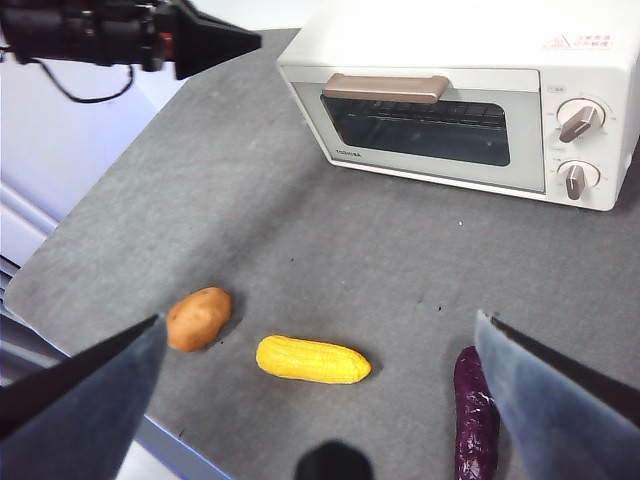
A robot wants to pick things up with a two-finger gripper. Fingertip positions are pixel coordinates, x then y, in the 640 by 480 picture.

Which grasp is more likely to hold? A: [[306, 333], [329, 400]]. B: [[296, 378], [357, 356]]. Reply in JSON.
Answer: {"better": "A", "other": "too_narrow"}

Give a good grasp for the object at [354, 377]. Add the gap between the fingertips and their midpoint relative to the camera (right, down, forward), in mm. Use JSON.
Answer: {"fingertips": [[308, 393], [324, 340]], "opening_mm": 61, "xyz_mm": [-12, 142, 501]}

